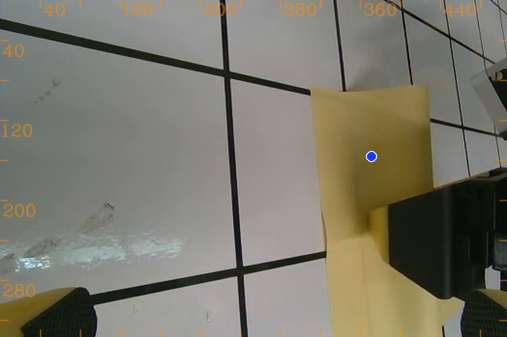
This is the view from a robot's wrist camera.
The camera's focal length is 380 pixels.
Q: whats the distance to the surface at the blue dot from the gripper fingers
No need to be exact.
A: 201 mm.
